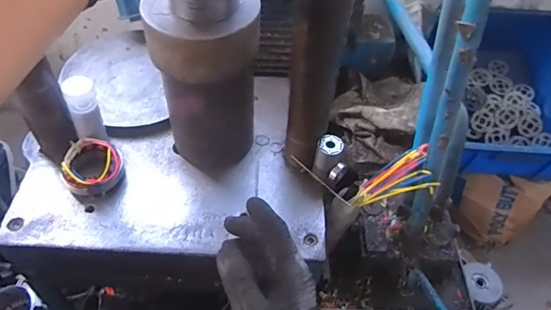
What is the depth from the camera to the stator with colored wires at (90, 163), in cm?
66.2
